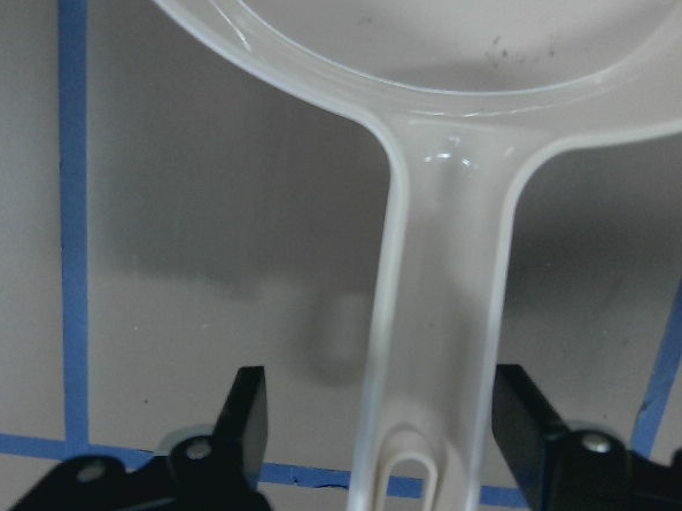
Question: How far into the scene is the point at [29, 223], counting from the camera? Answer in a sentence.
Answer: The range from the camera to the point at [29, 223] is 201 mm.

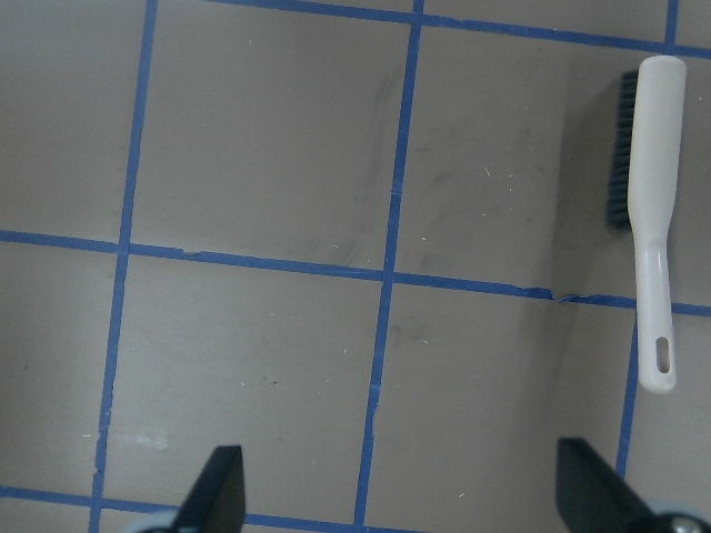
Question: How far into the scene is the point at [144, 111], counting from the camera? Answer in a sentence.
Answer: The range from the camera to the point at [144, 111] is 470 mm.

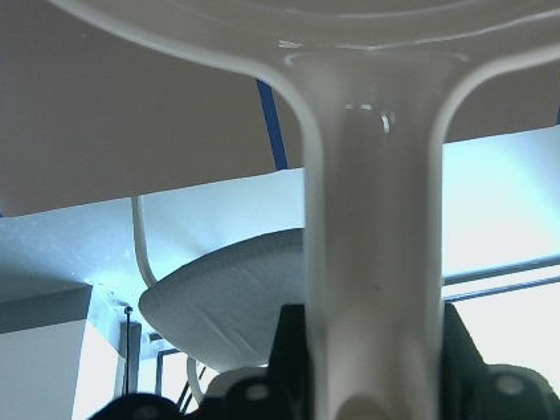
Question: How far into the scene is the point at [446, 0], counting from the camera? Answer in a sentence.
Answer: The range from the camera to the point at [446, 0] is 167 mm.

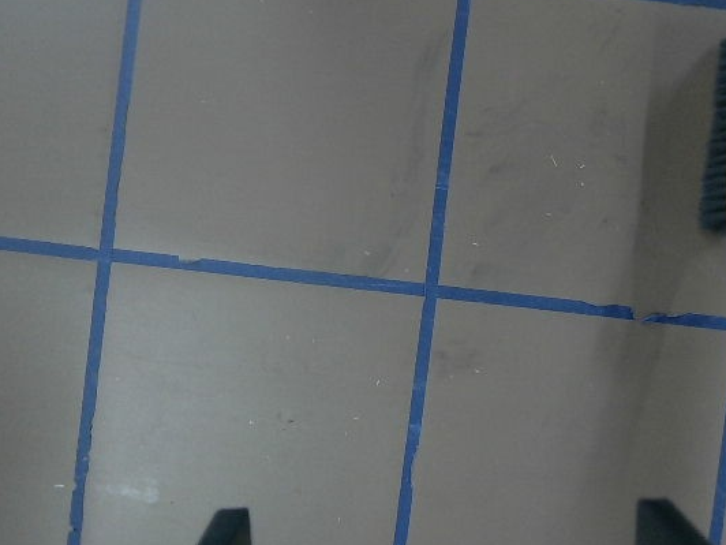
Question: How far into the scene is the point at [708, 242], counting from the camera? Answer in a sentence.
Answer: The range from the camera to the point at [708, 242] is 464 mm.

